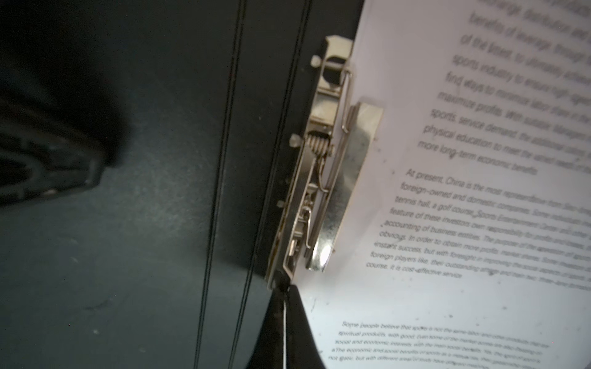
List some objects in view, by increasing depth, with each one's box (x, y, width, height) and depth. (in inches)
metal lever clip: [266, 36, 116, 252]; 3.0 in
white printed paper: [296, 0, 295, 369]; 3.8 in

